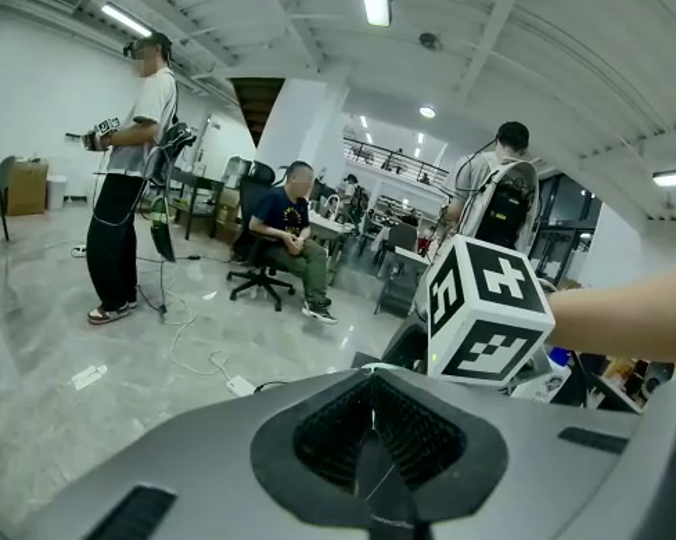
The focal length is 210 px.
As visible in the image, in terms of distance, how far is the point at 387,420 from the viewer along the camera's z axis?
88mm

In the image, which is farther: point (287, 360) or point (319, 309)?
point (319, 309)

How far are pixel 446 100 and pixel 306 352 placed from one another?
3.009m

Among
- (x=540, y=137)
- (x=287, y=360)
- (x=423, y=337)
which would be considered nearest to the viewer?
(x=423, y=337)

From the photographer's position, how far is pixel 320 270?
66.38 inches

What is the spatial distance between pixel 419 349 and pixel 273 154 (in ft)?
10.745

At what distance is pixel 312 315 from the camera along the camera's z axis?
167.6 centimetres

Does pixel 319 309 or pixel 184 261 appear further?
pixel 184 261

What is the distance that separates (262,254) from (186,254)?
1.210m

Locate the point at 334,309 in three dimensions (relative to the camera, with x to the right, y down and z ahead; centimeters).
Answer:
(-3.9, 40.5, 212.8)

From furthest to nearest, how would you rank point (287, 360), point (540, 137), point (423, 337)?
point (540, 137), point (287, 360), point (423, 337)

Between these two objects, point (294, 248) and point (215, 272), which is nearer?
point (294, 248)

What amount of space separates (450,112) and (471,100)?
0.978 ft

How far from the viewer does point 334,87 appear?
216.2 centimetres

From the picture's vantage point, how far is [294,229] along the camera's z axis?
5.600 ft

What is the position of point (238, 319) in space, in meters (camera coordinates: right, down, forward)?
(-0.733, 0.359, 1.485)

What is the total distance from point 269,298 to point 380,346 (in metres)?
1.085

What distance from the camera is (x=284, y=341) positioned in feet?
4.701

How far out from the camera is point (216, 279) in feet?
6.271

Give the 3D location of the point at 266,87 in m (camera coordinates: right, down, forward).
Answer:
(-1.332, -3.094, 2.886)

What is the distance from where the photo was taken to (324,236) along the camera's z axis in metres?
2.338

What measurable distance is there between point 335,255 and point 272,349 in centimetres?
161.5

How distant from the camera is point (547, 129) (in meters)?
1.413
